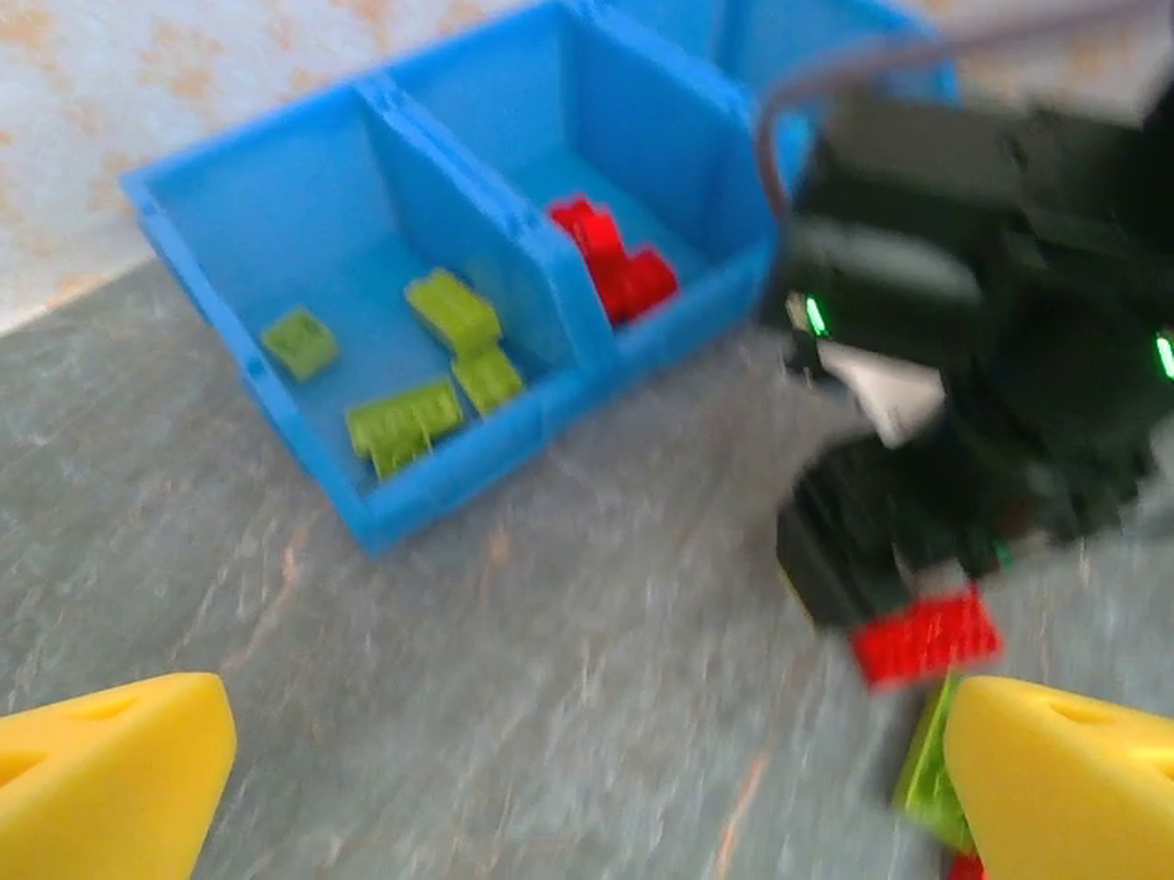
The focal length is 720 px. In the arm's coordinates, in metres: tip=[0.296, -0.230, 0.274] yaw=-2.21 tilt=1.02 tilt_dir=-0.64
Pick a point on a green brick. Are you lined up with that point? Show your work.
Green brick: at (299, 340)
Where the gripper would land, going straight down: (592, 844)
Offset right in the image ≈ -0.178 m
Offset up in the image ≈ 0.269 m
Image right, in the arm's axes = (cos(yaw), sin(yaw)) = (cos(-2.21), sin(-2.21)) = (-0.597, -0.803)
Image up, in the arm's axes = (-sin(yaw), cos(yaw)) = (0.803, -0.597)
Move = offset right * image right + offset up * image up = -0.178 * (-0.597, -0.803) + 0.269 * (0.803, -0.597) = (0.322, -0.018) m
Target = tip + move = (0.296, -0.230) + (0.322, -0.018) = (0.618, -0.248) m
Distance to move = sqrt(0.322^2 + (-0.018)^2) = 0.323 m
Lined up (within 0.02 m)? 0.323 >= 0.02, so no
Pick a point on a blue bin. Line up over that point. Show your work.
Blue bin: at (430, 164)
Where the gripper would land, going straight down: (592, 844)
Offset right in the image ≈ -0.086 m
Offset up in the image ≈ 0.321 m
Image right, in the arm's axes = (cos(yaw), sin(yaw)) = (cos(-2.21), sin(-2.21)) = (-0.597, -0.803)
Image up, in the arm's axes = (-sin(yaw), cos(yaw)) = (0.803, -0.597)
Move = offset right * image right + offset up * image up = -0.086 * (-0.597, -0.803) + 0.321 * (0.803, -0.597) = (0.309, -0.123) m
Target = tip + move = (0.296, -0.230) + (0.309, -0.123) = (0.605, -0.353) m
Distance to move = sqrt(0.309^2 + (-0.123)^2) = 0.333 m
Lined up to begin with (within 0.02 m)? 0.333 >= 0.02, so no
